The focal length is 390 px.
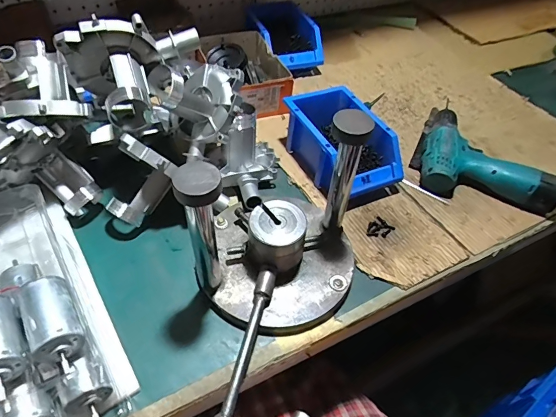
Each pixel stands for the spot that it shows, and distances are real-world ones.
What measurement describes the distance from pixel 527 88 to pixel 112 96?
0.71 metres

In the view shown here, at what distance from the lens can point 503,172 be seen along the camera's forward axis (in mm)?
542

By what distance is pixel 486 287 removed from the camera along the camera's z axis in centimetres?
117.3

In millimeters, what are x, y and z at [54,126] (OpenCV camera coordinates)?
(-269, -97, 469)

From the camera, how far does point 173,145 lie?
613 mm

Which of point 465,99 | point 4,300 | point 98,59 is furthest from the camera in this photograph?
point 465,99

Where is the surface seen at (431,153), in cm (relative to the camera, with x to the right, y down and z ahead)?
(21.7, -7.7, 55.6)

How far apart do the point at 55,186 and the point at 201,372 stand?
312mm

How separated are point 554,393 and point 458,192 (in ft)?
1.67

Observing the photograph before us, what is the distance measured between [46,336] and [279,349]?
0.734 feet

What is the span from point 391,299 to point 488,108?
0.41m

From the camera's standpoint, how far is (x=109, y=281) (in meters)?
0.46

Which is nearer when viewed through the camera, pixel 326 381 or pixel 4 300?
pixel 4 300

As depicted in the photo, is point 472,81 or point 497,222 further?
point 472,81

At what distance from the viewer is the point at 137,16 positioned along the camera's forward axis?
436 millimetres

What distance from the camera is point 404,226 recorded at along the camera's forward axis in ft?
1.75

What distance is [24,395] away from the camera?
0.33 meters

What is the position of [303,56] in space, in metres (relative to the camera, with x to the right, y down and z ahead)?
(0.046, -0.278, 0.723)

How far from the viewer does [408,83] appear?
28.36 inches

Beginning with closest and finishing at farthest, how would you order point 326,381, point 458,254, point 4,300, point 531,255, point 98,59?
point 4,300 → point 98,59 → point 458,254 → point 326,381 → point 531,255

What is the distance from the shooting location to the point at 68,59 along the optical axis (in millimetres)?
448

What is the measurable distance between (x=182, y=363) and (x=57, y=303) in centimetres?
13.9

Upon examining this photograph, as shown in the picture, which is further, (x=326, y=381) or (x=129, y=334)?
(x=326, y=381)
